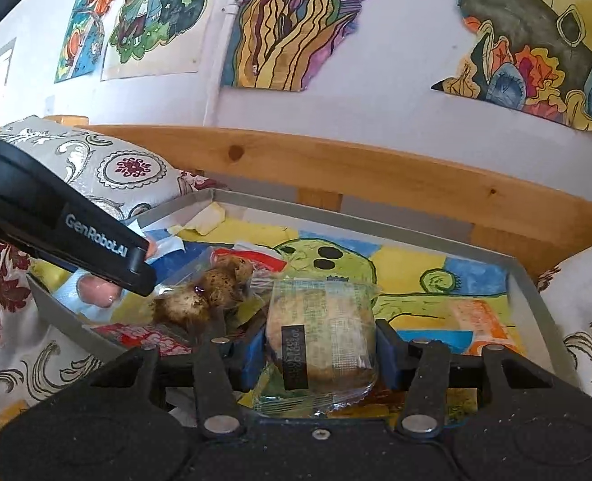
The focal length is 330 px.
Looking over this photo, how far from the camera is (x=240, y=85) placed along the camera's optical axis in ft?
1.432

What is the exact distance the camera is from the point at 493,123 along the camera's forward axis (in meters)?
0.333

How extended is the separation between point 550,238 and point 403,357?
0.284m

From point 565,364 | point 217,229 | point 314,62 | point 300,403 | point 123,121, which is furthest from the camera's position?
point 123,121

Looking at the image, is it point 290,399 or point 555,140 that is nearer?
point 290,399

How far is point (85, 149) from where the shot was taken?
1.033 ft

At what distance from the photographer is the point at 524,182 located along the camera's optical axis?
276mm

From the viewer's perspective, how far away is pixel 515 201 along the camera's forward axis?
0.919 feet

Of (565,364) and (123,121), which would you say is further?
(123,121)

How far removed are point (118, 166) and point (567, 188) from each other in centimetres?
51.9

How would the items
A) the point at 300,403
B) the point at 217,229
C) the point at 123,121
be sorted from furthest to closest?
1. the point at 123,121
2. the point at 217,229
3. the point at 300,403

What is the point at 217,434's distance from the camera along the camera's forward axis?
5.2cm

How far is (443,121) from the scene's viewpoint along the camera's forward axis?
0.355 metres

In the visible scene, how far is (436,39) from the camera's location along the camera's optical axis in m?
0.335

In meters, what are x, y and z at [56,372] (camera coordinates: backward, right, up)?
(-0.181, -0.172, -0.091)

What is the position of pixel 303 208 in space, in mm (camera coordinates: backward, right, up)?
(-360, 8, 35)

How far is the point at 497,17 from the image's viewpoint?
295 mm

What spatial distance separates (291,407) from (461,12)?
45.0 cm

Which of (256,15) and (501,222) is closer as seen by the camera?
(501,222)

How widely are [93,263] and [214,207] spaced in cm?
27.5

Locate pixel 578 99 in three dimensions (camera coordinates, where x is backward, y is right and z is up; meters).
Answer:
(-0.279, 0.344, 0.179)

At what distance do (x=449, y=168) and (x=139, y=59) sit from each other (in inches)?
21.34

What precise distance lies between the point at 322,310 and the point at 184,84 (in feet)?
1.560
